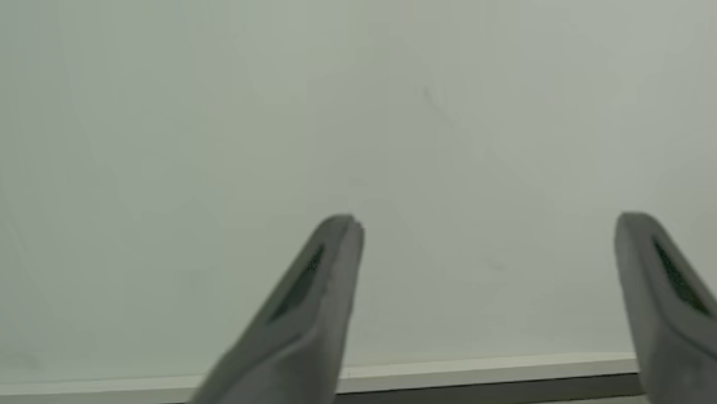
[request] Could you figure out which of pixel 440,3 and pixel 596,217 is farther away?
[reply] I'd go with pixel 596,217.
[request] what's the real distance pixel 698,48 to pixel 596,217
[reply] It's about 18.1 centimetres.
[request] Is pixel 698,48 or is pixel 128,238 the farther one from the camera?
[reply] Pixel 128,238, it's more distant.
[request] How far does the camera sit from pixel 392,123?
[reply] Approximately 53.3 centimetres.
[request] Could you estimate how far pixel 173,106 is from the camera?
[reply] Close to 53.0 centimetres.
